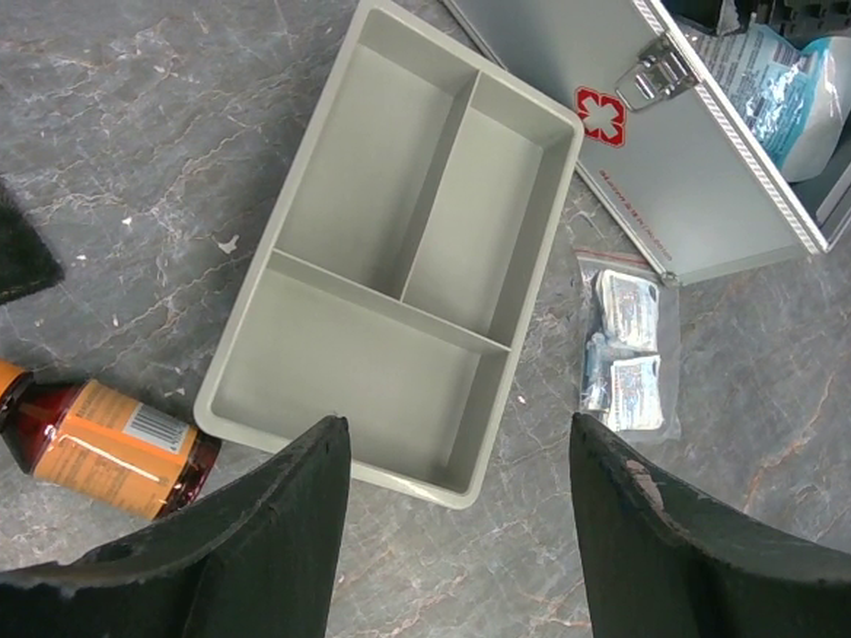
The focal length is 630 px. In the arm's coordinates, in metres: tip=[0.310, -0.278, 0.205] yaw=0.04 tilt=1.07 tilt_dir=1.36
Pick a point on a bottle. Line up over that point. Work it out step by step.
Bottle: at (93, 443)
Going straight down, the gripper lands at: (307, 434)
Gap right in the image ≈ -0.091 m
Gap up in the image ≈ -0.003 m
Image right, in the arm's axes = (cos(yaw), sin(yaw)) = (cos(0.04), sin(0.04)) = (0.999, 0.040)
Image up, in the arm's axes = (-sin(yaw), cos(yaw)) = (-0.040, 0.999)
Move = gap right · image right + gap up · image up = -0.091 · (0.999, 0.040) + (-0.003) · (-0.040, 0.999) = (-0.091, -0.007) m
Target = tip + move = (0.310, -0.278) + (-0.091, -0.007) = (0.219, -0.285) m
Length of the move = √((-0.091)² + (-0.007)²) = 0.091 m
Already lined up (within 0.02 m)? 0.091 ≥ 0.02, so no
